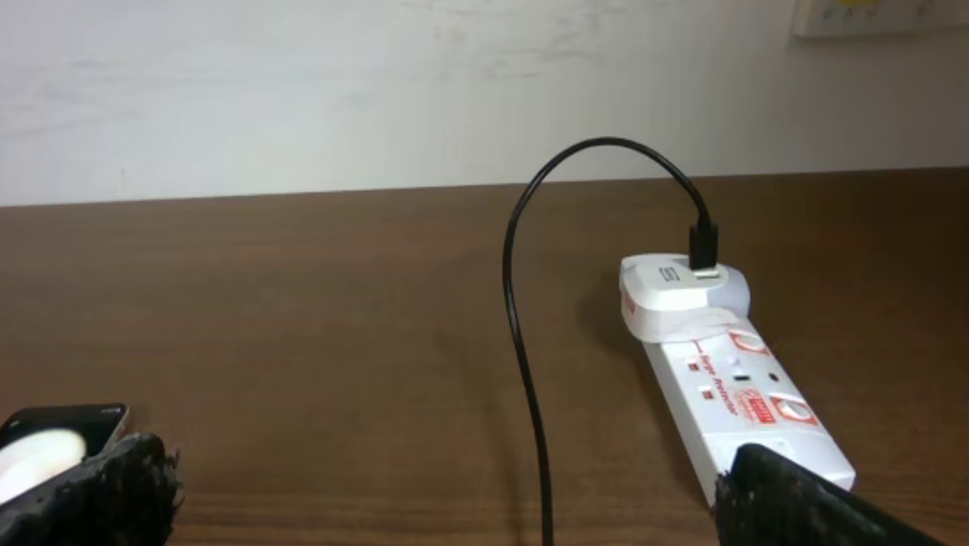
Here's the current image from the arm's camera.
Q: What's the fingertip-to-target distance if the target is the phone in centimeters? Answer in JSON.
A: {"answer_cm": 32.9}
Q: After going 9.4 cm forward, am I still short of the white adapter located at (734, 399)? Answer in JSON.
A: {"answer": true}
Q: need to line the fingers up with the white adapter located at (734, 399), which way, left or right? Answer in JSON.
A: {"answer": "right"}
